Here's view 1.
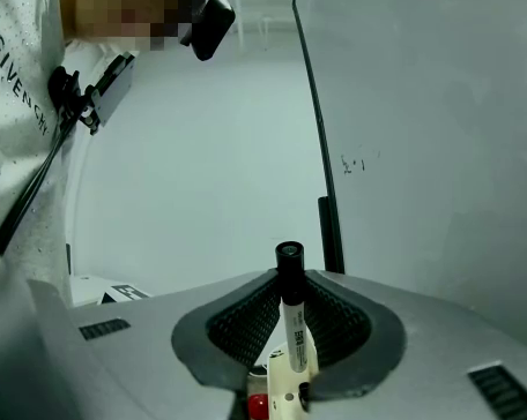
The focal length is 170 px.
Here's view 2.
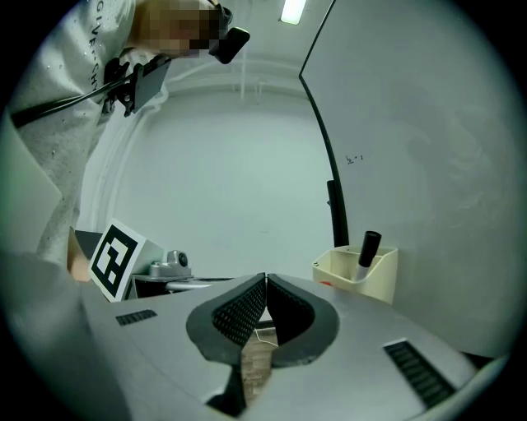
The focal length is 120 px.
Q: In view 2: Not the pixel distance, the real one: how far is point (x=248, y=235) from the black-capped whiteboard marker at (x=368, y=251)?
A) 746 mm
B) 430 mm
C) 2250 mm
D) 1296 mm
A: D
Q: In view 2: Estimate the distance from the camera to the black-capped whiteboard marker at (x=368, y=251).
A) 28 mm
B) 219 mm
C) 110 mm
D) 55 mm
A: C
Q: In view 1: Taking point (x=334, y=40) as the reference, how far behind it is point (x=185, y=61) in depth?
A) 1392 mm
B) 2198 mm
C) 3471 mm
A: A
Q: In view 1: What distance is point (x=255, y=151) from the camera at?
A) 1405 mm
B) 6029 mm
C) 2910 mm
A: A
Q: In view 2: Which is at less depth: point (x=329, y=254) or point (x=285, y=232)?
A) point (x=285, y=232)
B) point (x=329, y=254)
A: B
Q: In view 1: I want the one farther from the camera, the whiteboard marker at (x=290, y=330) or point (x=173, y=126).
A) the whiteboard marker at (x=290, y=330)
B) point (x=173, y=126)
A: B
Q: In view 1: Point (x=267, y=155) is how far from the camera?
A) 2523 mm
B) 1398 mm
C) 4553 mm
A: B
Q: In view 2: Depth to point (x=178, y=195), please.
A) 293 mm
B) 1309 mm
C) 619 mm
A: B
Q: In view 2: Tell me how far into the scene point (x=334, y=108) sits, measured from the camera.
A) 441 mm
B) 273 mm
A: B
